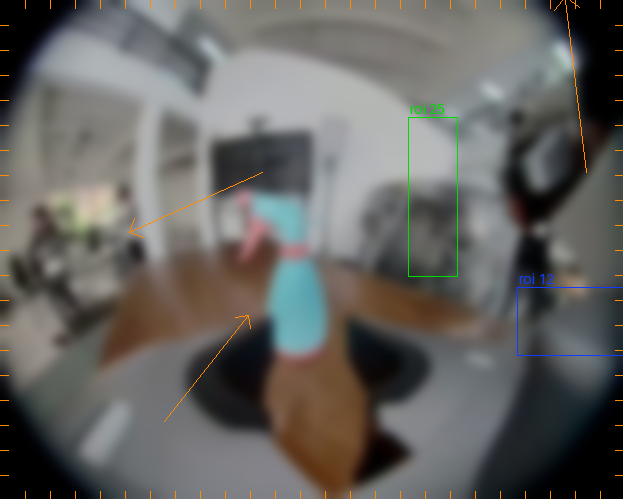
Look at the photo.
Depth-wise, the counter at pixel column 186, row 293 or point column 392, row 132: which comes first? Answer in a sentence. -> The closer one is the counter at pixel column 186, row 293.
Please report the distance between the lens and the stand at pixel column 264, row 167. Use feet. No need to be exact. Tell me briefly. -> 4 feet or so.
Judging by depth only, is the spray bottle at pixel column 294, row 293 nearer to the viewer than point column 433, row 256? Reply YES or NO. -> YES
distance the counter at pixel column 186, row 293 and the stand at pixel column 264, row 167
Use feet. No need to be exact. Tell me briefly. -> ~5 feet
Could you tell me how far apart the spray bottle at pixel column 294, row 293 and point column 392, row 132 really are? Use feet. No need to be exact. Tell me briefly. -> About 7 feet, straight-line.
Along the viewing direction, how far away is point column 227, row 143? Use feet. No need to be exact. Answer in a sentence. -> That's 5 feet.
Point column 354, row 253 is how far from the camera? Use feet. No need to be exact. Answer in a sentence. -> It's about 6 feet away.
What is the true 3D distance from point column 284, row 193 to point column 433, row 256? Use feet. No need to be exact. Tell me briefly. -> 5 feet or so.
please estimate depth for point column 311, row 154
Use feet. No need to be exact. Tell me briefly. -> About 5 feet.
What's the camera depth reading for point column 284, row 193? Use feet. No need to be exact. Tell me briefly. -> Somewhere near 5 feet.
